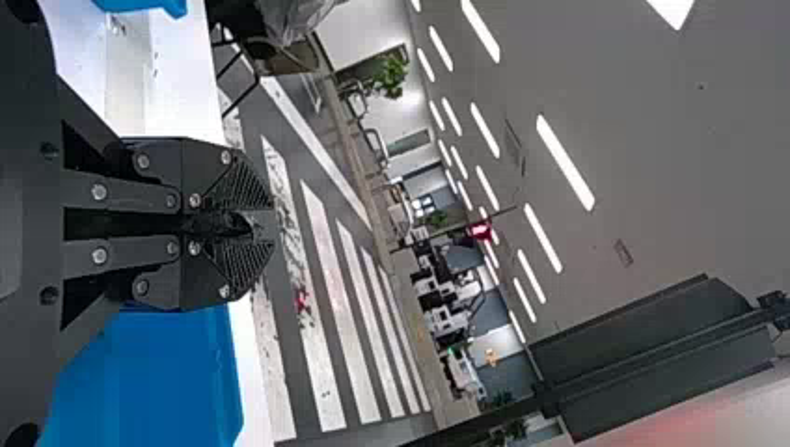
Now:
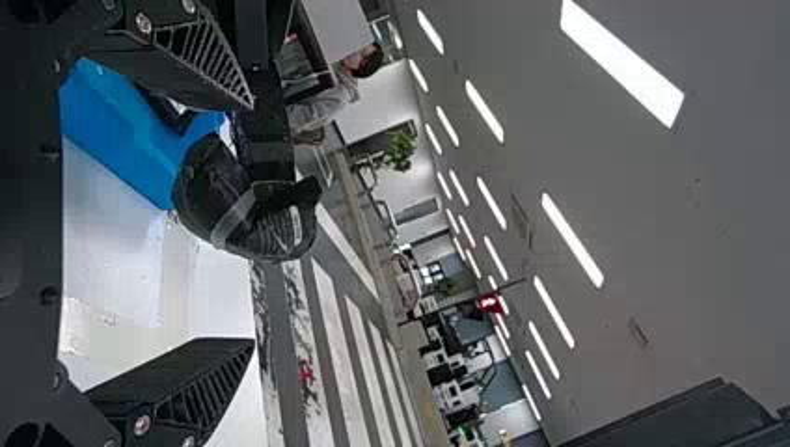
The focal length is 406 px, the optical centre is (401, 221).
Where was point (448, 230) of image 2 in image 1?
[440, 162]
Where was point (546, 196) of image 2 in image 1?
[541, 119]
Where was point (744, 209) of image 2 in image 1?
[745, 117]
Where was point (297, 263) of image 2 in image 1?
[286, 183]
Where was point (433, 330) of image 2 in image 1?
[424, 259]
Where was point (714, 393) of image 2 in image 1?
[698, 287]
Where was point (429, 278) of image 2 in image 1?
[421, 211]
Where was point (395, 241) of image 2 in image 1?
[387, 171]
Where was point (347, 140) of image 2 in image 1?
[336, 66]
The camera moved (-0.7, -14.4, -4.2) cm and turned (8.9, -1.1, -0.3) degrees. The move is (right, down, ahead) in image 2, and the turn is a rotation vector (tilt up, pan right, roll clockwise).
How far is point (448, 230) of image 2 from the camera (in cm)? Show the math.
Match in image 1: (440, 162)
Lens distortion: small
Without the rotation = (440, 162) rotated by (-8.9, 1.1, 0.3) degrees = (448, 226)
Shift in y = 226 - 230 = -4 px, too small to triangulate
Depth by eye: about 829.2 cm
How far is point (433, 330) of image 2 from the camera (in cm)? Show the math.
Match in image 1: (424, 259)
Lens distortion: small
Without the rotation = (424, 259) rotated by (-8.9, 1.1, 0.3) degrees = (432, 324)
Shift in y = 324 - 330 = -6 px, too small to triangulate
Depth by eye: about 873.4 cm
